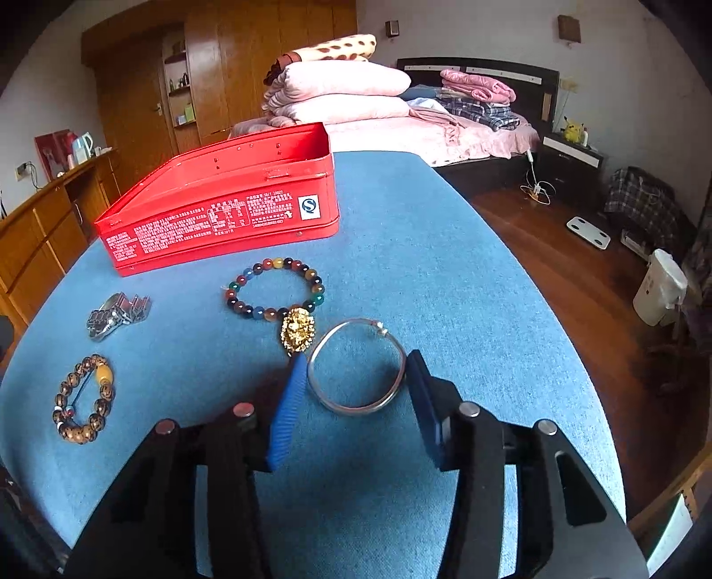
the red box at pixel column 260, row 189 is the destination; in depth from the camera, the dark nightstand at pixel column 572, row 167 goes closer
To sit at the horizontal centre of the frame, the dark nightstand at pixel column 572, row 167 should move left.
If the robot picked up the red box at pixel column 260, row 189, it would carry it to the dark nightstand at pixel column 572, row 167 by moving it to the right in the frame.
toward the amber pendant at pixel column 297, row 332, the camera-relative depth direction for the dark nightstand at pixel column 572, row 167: closer
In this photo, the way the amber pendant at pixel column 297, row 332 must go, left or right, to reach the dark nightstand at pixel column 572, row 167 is right.
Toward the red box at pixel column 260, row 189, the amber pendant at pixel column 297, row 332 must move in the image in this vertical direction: up.
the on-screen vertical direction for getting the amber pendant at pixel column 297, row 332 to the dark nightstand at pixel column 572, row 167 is up
